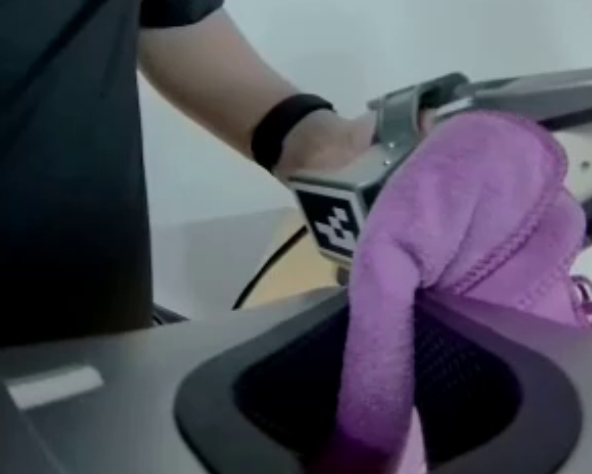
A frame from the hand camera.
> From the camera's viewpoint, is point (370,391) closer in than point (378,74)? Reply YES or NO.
YES
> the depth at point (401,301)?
The depth is 99 millimeters.
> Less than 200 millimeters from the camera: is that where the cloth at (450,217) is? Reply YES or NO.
YES
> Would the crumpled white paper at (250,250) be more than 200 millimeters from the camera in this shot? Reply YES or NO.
I can't answer that: there isn't a crumpled white paper in the photo.
